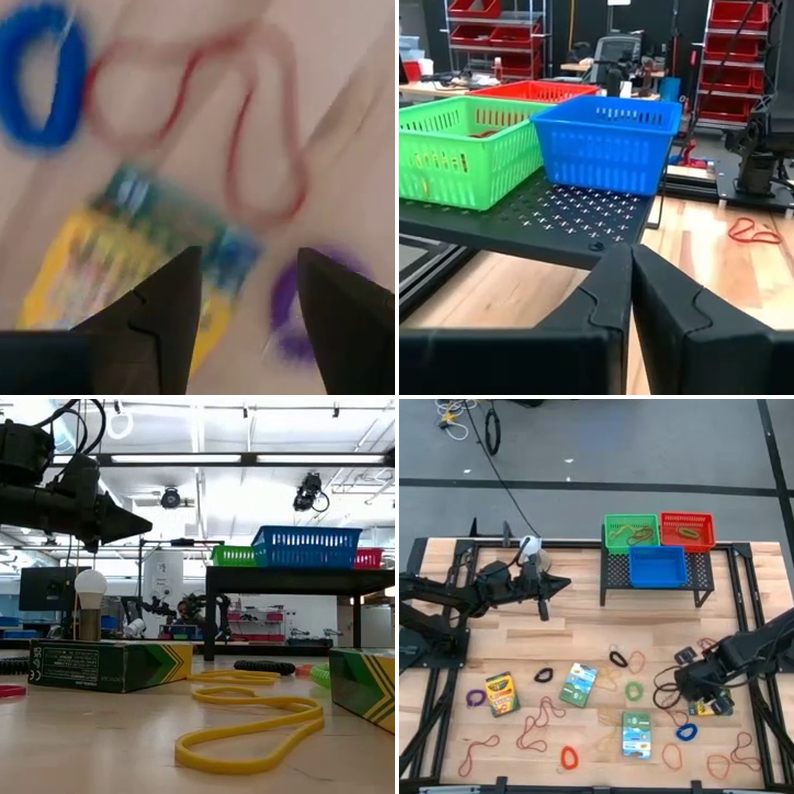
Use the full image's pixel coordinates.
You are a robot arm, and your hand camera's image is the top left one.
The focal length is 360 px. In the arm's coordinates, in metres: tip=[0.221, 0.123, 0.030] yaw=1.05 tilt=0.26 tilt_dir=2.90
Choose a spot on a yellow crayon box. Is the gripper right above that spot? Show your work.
Yellow crayon box: at (122, 263)
Spot straight below the gripper: (254, 233)
Error right in the picture ≈ -0.049 m
Error up in the picture ≈ -0.007 m
Picture right, in the arm's axes = (cos(yaw), sin(yaw)) = (cos(1.05), sin(1.05)) = (0.498, 0.867)
Picture up, in the arm's axes = (-sin(yaw), cos(yaw)) = (-0.867, 0.498)
Move = error right × picture right + error up × picture up = -0.049 × (0.498, 0.867) + (-0.007) × (-0.867, 0.498) = (-0.018, -0.046) m
New position = tip + move = (0.221, 0.123) + (-0.018, -0.046) = (0.203, 0.077) m
Distance to move = √((-0.018)² + (-0.046)²) = 0.049 m
Lined up (within 0.02 m)? 0.049 ≥ 0.02, so no
